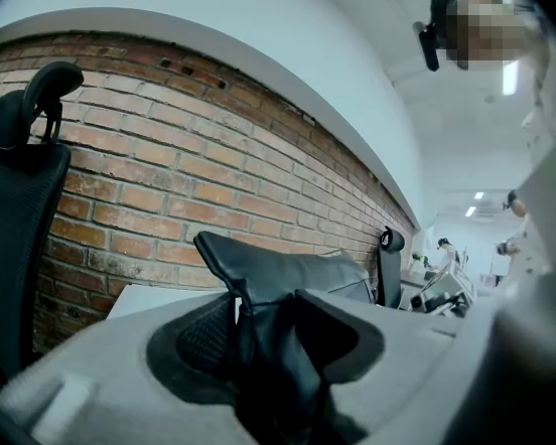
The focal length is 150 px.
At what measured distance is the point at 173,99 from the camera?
0.953 ft

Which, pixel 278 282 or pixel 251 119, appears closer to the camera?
pixel 278 282

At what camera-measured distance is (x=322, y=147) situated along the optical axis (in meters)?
0.626

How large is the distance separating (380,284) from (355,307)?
103.7cm

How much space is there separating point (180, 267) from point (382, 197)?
1.326 meters

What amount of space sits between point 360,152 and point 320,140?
0.237 metres

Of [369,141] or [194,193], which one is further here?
[369,141]

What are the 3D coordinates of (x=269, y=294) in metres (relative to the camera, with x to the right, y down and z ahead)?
(-0.006, 0.053, 0.106)

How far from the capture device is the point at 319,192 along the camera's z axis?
24.67 inches

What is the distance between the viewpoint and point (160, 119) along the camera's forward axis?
0.282 metres

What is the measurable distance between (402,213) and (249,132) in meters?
1.870

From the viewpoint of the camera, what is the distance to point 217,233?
39.9cm

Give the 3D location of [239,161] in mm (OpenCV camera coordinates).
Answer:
(-113, -180, 420)

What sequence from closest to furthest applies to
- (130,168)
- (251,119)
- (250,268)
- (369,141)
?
(250,268)
(130,168)
(251,119)
(369,141)

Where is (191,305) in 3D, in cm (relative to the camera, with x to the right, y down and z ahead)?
(-5.2, 5.2, 7.8)

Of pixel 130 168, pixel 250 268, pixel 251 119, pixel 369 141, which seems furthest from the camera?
pixel 369 141

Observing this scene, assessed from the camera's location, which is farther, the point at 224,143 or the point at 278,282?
the point at 224,143

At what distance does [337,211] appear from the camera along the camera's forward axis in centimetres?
71.2

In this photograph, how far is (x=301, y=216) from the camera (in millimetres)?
574

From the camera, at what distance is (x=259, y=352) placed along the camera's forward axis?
0.091 metres

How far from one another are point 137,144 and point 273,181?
0.405 m

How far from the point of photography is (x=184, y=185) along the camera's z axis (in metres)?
0.341

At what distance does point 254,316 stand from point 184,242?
34.0 cm
